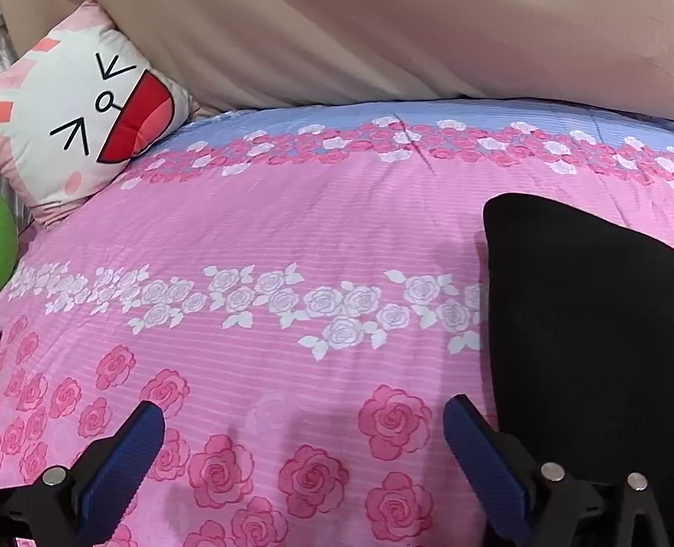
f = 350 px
Can you tell how far the rosy pink bedsheet at x=281, y=225 is from the camera? Round it.
29 centimeters.
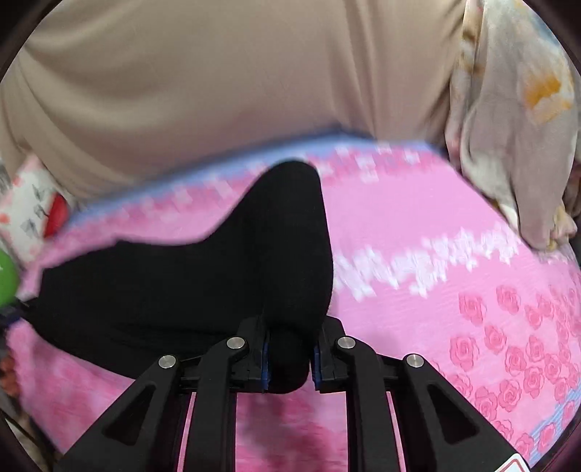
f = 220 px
Can you tell how far pixel x=208, y=77 is from the camera? Round it.
30 centimeters.
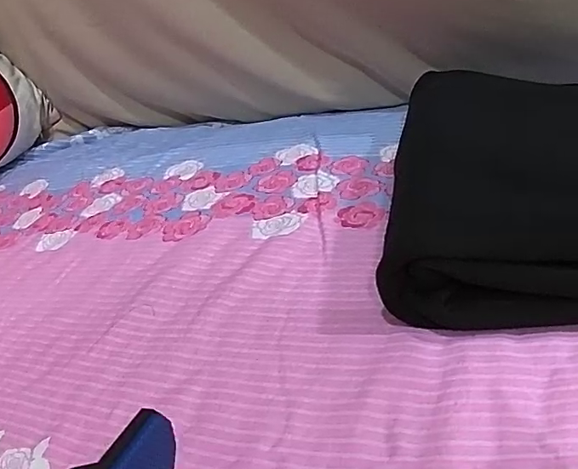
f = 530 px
Can you tell how far the pink flowered bedspread at x=301, y=366 is from the camera? Round it.
22 centimeters.
